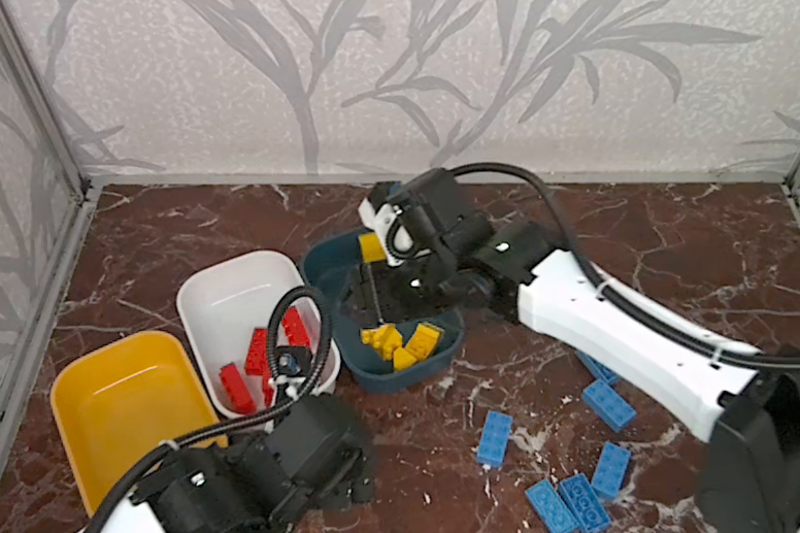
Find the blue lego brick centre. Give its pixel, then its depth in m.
(499, 426), 0.940 m
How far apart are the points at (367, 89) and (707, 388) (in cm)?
75.3
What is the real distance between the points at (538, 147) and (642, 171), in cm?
19.8
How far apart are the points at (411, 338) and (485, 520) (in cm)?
24.6
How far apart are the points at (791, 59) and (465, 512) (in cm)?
79.6
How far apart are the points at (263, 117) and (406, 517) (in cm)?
63.3
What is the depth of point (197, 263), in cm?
112.5
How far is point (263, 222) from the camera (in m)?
1.18
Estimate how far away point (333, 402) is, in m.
0.60
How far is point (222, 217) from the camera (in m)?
1.19
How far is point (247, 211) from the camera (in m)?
1.20
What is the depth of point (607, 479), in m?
0.90
